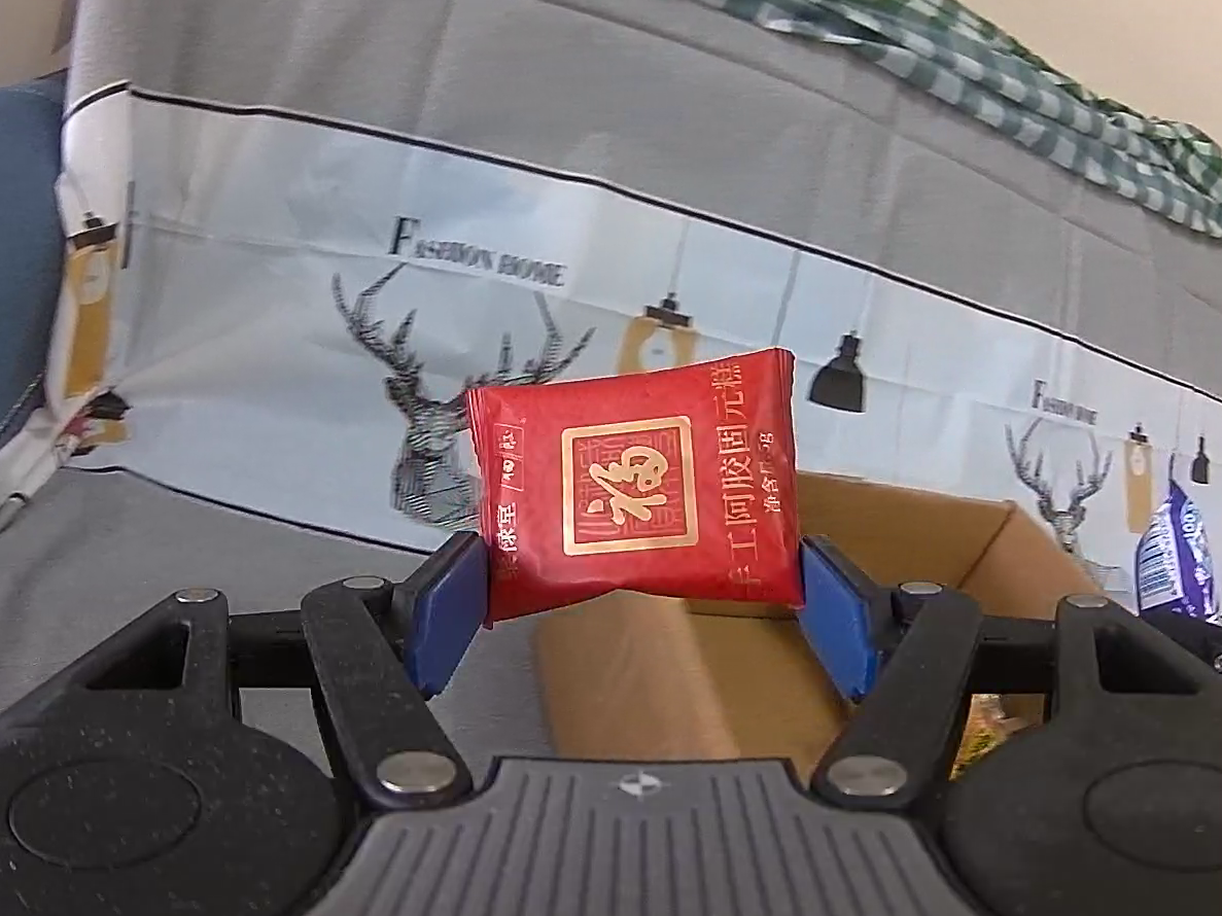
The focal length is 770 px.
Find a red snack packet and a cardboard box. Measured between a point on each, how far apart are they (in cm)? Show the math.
Red snack packet: pixel (653, 484), depth ≈ 14.9 cm
Cardboard box: pixel (641, 678), depth ≈ 26.1 cm
Difference in the image plane ≈ 9.0 cm
Depth difference = 26.1 − 14.9 = 11.2 cm
Distance = √(difference in the image plane² + depth difference²) = √(9.0² + 11.2²) = 14.4 cm
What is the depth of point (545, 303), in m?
0.550
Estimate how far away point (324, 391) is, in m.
0.486
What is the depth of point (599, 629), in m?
0.309
